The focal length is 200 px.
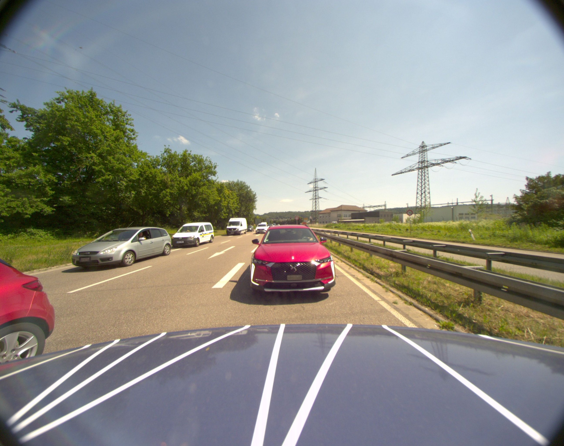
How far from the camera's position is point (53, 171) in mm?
16408

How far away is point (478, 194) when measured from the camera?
26294mm

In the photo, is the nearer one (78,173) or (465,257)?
(465,257)

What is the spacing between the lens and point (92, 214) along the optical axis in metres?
19.6

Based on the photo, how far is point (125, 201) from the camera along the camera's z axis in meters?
27.6

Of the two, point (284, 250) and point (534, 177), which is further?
point (534, 177)

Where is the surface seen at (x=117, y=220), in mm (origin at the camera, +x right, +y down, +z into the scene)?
(-21489, -557, 25673)

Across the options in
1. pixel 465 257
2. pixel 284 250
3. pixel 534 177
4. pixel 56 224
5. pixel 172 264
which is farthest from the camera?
pixel 534 177

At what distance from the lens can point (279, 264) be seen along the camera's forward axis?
12.9 feet

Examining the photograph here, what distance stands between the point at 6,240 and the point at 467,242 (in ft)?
114

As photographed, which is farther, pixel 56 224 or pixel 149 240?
pixel 56 224

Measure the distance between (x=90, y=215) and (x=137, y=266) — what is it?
55.7 ft

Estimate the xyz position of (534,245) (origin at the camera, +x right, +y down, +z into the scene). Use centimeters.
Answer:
(1630, 134, 1285)

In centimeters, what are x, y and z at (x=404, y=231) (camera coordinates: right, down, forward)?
(1803, 93, 2941)

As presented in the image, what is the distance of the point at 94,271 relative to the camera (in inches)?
312

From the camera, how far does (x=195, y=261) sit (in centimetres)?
936

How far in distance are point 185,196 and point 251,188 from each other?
30464 millimetres

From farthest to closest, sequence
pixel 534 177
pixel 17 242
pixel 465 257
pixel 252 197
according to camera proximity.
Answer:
pixel 252 197 → pixel 534 177 → pixel 17 242 → pixel 465 257

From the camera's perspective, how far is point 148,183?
22.0 meters

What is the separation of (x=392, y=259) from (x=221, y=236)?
2515cm

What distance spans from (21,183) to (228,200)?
2279 centimetres

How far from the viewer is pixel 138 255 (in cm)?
844

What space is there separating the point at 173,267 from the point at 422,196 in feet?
215
